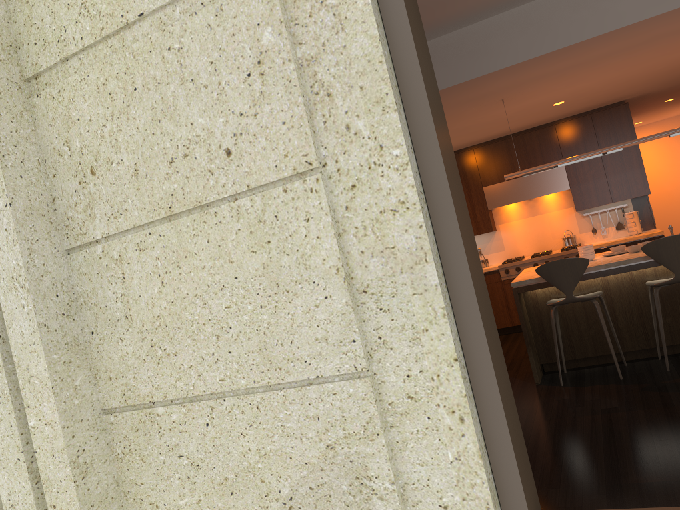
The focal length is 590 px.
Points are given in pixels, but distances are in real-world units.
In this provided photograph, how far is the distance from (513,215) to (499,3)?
14.4 ft

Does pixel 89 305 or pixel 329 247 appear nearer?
pixel 329 247

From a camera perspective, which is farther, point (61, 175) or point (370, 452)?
point (61, 175)

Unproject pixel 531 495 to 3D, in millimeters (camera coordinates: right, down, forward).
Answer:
(485, 612, 1502)

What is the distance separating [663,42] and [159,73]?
4728 millimetres

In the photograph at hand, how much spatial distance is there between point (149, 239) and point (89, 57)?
1.97ft

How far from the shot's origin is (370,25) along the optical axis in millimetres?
1448

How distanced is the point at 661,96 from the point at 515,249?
2738mm

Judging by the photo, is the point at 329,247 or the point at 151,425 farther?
the point at 151,425

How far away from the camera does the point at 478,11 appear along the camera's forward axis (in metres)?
4.37

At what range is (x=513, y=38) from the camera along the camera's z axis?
4494 mm

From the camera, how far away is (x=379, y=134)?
1462 millimetres

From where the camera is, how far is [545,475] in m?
3.32

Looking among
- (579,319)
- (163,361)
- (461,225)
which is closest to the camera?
(461,225)

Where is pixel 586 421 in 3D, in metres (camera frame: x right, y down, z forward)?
(1.67, 1.12, 4.00)

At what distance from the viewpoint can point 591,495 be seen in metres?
2.96

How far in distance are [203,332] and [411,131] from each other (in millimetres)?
821

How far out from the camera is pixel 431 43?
474 cm

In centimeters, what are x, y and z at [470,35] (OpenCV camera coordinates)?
(102, -171, 462)

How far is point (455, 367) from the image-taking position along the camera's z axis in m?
1.43

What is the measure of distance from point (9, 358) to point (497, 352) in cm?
152

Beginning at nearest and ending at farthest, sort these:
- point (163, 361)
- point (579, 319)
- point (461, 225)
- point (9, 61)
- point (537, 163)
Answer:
point (461, 225) → point (163, 361) → point (9, 61) → point (579, 319) → point (537, 163)

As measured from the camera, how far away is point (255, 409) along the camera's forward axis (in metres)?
1.66
